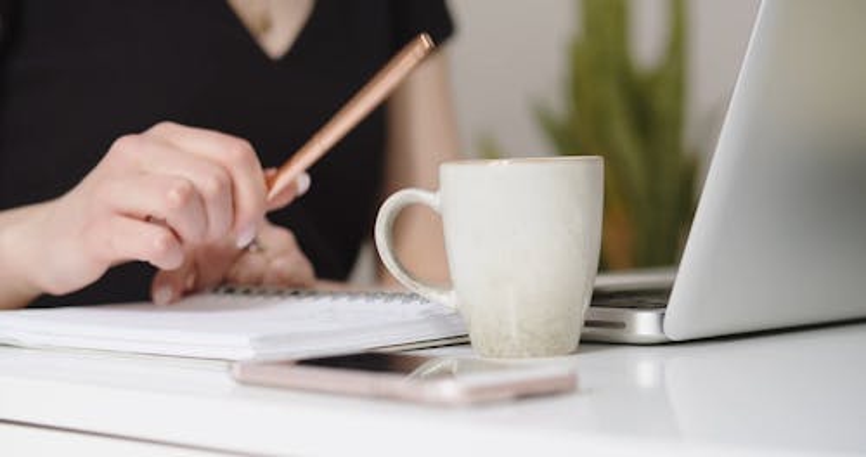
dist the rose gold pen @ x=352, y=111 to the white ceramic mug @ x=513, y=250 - 0.159 m.
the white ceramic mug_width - 0.093 m.
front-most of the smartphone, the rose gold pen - The smartphone.
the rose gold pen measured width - 0.011 m.
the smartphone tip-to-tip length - 0.141 m.
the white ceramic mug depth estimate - 0.906 m.
